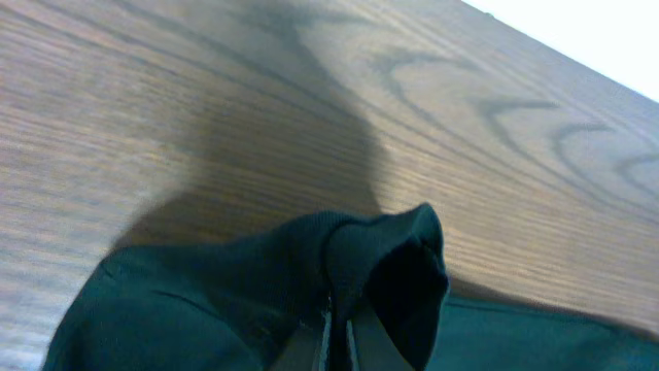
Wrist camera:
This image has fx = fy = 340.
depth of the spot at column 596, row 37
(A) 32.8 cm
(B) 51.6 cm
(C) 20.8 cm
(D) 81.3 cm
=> (A)
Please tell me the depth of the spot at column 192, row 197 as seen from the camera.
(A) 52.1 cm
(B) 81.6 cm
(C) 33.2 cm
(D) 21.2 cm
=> (D)
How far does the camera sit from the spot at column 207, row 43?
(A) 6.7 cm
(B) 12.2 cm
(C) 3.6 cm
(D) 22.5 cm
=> (D)
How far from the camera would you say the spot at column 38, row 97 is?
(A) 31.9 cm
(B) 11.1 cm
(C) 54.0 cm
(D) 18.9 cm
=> (D)
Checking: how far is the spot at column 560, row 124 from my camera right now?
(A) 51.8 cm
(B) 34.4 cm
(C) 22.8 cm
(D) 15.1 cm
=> (B)
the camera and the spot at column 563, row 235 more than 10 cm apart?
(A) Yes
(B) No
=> (A)
